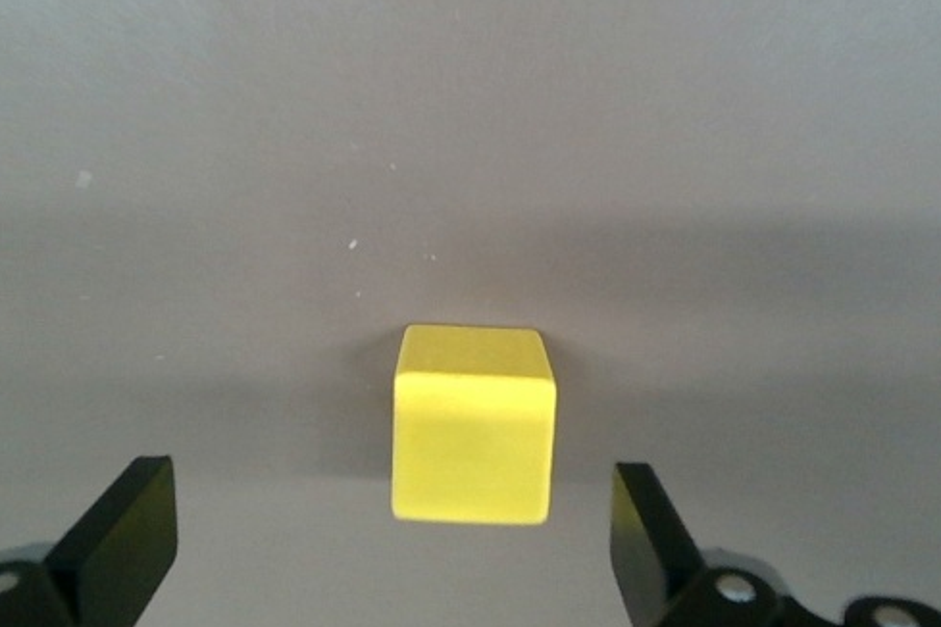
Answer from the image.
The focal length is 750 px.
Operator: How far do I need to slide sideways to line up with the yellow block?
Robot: right: 1.8 centimetres
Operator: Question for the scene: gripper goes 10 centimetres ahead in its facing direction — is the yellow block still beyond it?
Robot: no
